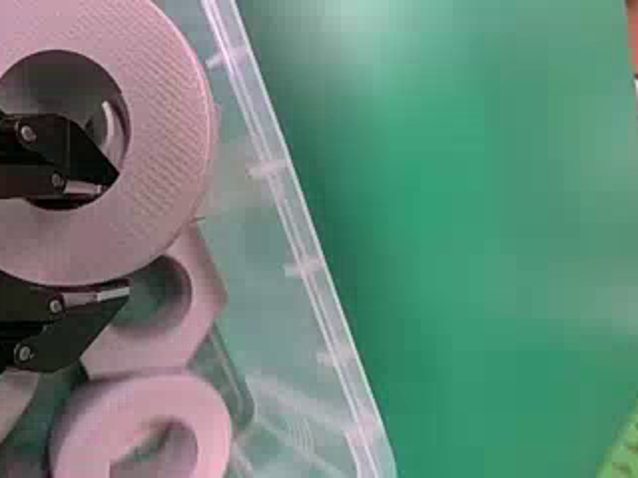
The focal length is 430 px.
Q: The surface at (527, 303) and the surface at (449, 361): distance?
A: 16.5 centimetres
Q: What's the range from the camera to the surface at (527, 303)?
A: Approximately 57.0 centimetres.
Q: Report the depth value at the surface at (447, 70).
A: 47.2 centimetres, roughly.
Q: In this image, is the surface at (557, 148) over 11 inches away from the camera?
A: yes
